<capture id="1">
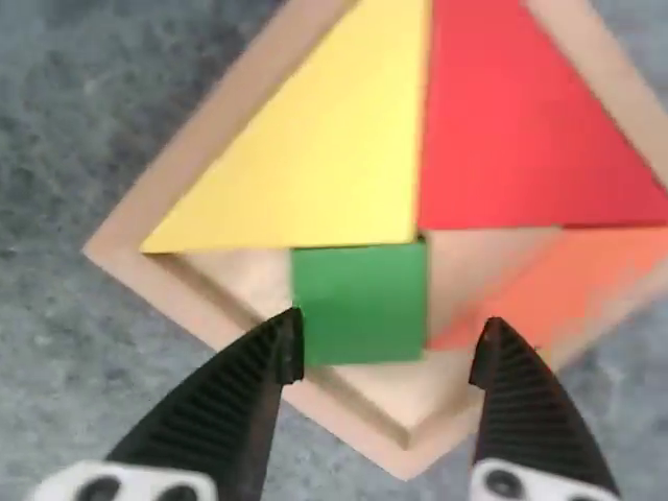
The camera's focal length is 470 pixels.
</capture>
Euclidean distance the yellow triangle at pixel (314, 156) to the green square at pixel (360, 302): 0.043 meters.
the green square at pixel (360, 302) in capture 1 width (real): 0.035 meters.
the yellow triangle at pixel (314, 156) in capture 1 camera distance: 0.117 meters.
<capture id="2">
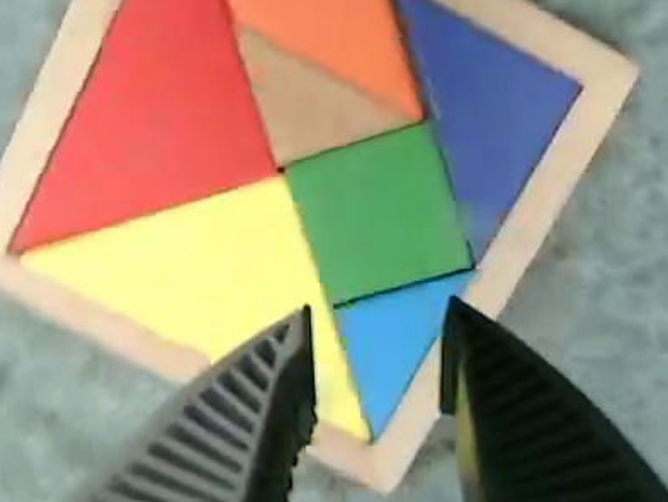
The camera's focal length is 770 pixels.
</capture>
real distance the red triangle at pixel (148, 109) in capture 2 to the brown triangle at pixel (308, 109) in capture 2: 0.034 meters.
